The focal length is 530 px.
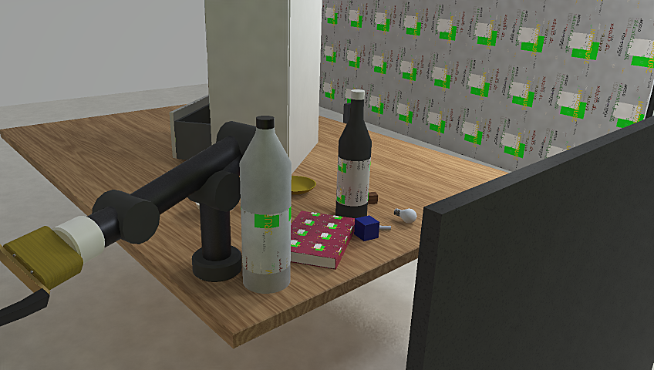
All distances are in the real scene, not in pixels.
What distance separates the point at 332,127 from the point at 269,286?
1158mm

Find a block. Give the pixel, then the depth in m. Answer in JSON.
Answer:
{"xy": [366, 228], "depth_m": 1.135}

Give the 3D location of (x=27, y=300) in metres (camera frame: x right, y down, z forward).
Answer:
(-0.373, 0.143, 0.656)

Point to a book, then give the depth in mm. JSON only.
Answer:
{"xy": [320, 239], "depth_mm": 1093}

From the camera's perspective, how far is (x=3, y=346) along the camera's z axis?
5.547ft

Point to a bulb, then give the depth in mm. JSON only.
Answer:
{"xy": [406, 215], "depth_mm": 1220}

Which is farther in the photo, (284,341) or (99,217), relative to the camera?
(284,341)

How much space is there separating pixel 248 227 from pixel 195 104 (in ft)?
2.83

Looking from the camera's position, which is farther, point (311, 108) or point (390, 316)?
point (390, 316)

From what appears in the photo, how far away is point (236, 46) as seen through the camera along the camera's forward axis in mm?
1385

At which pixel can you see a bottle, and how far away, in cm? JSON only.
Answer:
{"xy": [265, 211], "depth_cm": 88.4}

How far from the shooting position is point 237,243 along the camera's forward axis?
111.4 centimetres

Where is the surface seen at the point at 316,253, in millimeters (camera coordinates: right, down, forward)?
(-21, 134, 1037)

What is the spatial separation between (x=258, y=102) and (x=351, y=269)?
602mm

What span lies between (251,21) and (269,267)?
71.7 centimetres

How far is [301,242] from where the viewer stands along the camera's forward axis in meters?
1.08

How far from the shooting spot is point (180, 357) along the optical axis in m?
1.67

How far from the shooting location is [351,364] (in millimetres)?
1665

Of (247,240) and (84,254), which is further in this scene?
(247,240)

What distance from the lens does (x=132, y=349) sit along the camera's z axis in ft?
5.57

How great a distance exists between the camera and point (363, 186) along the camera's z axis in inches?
47.69
